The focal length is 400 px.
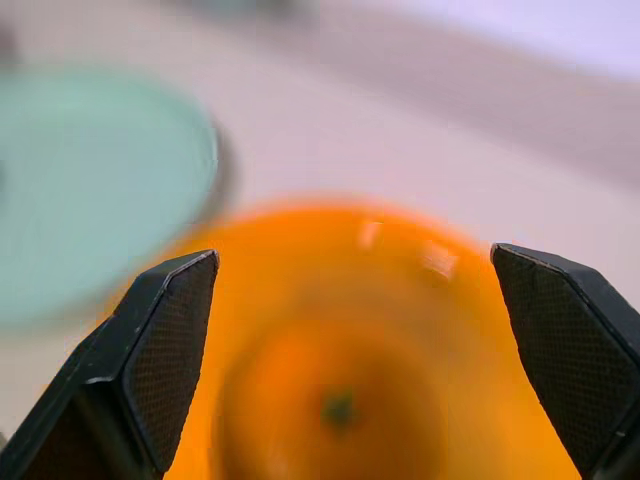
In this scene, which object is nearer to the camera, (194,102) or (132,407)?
(132,407)

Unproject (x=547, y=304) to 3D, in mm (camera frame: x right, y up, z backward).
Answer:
(47, -13, -79)

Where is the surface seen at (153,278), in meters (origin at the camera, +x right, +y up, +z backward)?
(-0.031, -0.008, -0.076)

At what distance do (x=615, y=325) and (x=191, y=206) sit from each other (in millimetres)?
184

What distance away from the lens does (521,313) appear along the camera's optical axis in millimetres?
89

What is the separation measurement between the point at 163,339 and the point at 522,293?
76mm

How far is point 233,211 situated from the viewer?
0.217m

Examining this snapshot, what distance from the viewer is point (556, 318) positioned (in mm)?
76

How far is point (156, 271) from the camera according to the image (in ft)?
0.261

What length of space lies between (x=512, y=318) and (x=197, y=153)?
19.4 centimetres

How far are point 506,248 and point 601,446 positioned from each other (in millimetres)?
45

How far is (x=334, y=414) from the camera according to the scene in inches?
5.77

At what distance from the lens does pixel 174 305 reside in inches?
2.95

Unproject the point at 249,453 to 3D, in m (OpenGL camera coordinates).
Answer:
(-0.023, -0.074, -0.135)

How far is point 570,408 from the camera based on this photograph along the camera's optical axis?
7.2cm

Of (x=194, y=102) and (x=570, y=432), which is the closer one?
(x=570, y=432)

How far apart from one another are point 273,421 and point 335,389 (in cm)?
2.7

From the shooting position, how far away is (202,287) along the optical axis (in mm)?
92

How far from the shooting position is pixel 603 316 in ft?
0.213
